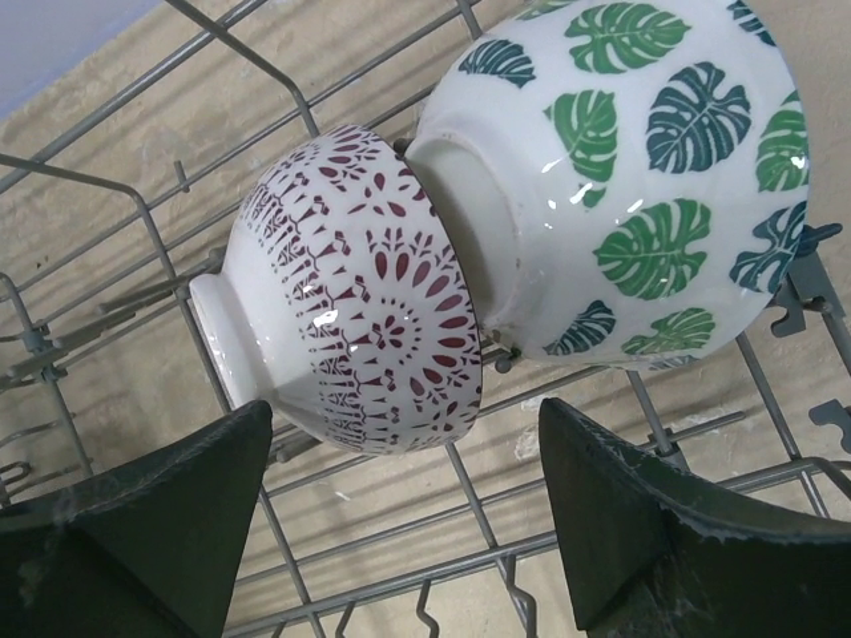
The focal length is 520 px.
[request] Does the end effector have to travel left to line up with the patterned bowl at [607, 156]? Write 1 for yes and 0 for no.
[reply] 0
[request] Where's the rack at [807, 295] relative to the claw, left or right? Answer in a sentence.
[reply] Aligning the TCP with the rack at [807, 295] requires a shift to the right.
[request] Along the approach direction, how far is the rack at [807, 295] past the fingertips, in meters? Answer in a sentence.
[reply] Projected onto the approach axis, the distance from the fingertips to the rack at [807, 295] comes to 0.031 m.
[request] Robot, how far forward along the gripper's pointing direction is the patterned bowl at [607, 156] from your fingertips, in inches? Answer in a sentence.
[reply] Along the tool axis, the patterned bowl at [607, 156] sits beyond the tool tip by 0.6 in.
